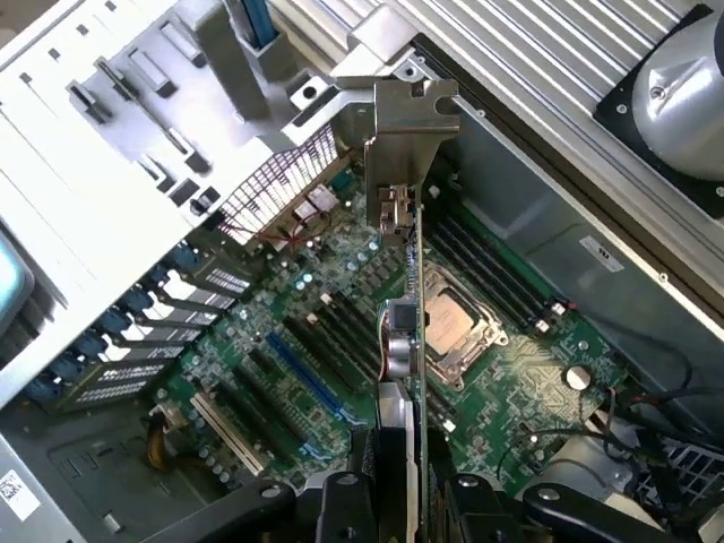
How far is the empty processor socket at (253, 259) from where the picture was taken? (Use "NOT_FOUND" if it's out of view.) NOT_FOUND
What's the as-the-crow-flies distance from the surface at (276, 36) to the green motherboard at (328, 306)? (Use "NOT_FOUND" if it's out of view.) Roughly 0.261 m.
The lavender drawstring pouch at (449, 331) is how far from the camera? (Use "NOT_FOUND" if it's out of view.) NOT_FOUND
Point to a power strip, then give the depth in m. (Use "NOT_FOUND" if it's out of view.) NOT_FOUND
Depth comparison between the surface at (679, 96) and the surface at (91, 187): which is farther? I'd go with the surface at (91, 187).
